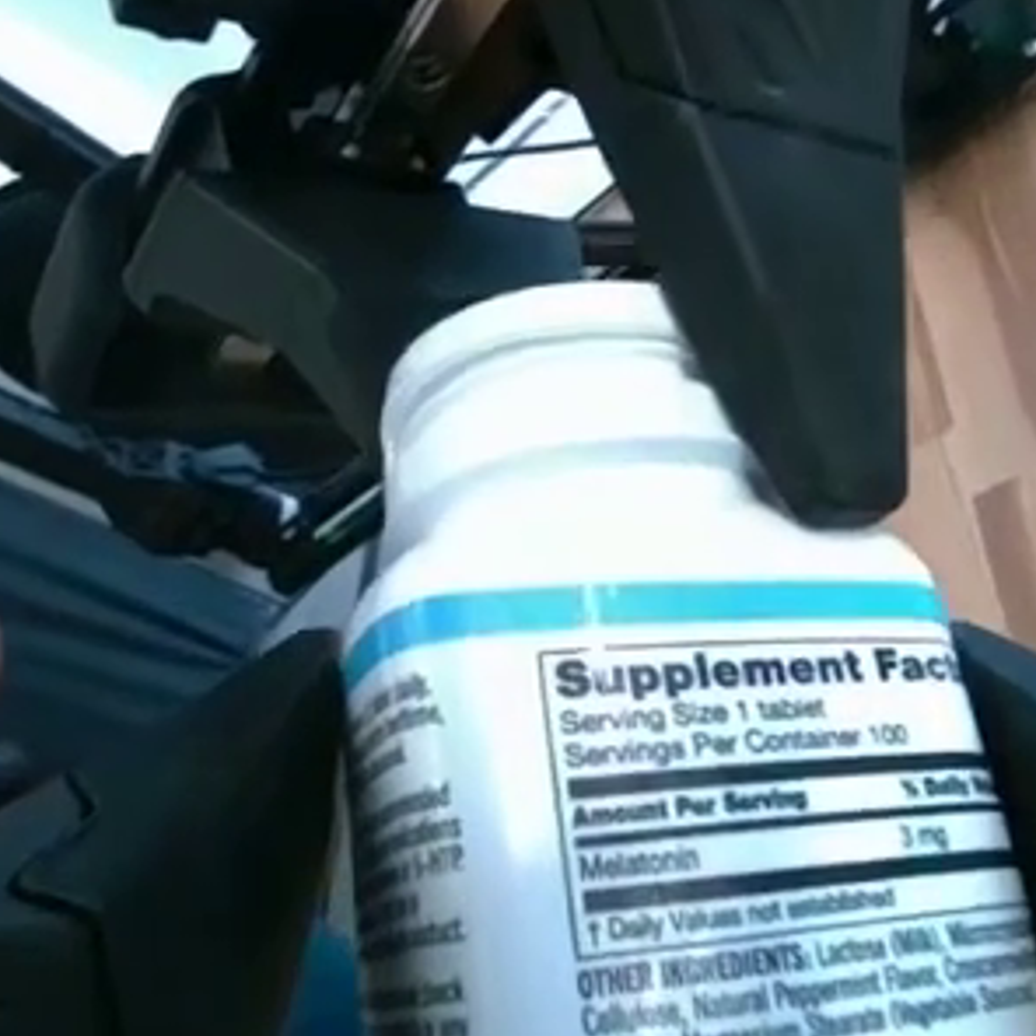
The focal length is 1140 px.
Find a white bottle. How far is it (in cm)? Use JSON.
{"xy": [698, 908], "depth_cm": 7.3}
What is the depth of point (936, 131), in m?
0.58
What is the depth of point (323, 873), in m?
0.10
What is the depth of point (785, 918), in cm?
7.4
